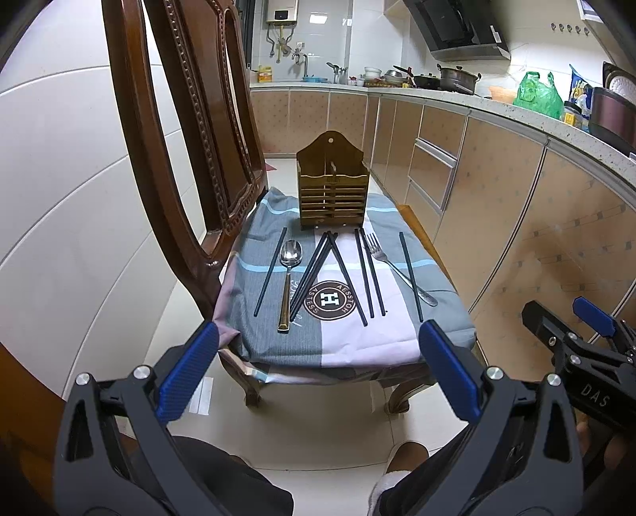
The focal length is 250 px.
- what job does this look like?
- sorting utensils into a holder
- Is it the case that the surface at (378, 410) is closer to the camera than the surface at (256, 262)? (yes/no)
- No.
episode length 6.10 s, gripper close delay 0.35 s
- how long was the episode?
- 6.10 s
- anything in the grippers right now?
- nothing, they're empty
- distance camera the cloth-covered chair seat at pixel (357, 341)
No need to be exact.
- 0.30 meters.
- From where the camera stands, is the surface at (306, 389) or the spoon at pixel (289, 274) closer?
- The spoon at pixel (289, 274).
- how far away is the wooden utensil holder at pixel (331, 181) from the camera in this shot
No need to be exact.
- 0.45 meters.
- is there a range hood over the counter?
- yes
